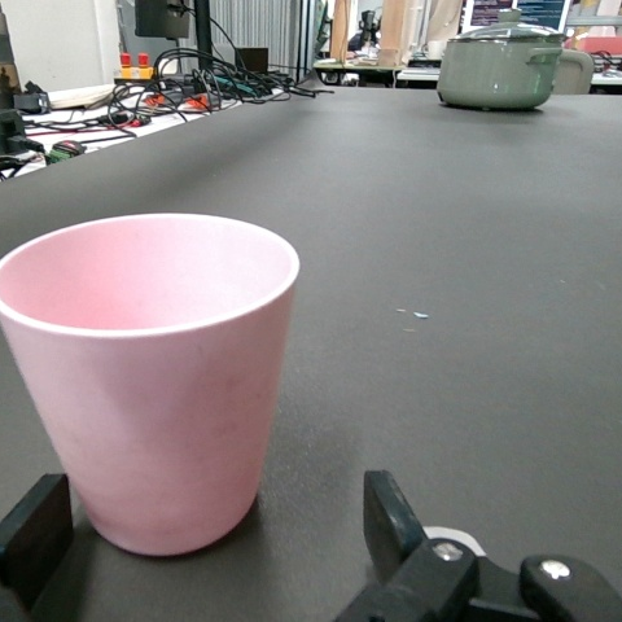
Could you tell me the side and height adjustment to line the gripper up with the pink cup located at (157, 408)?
1.0 cm left and 4.7 cm up.

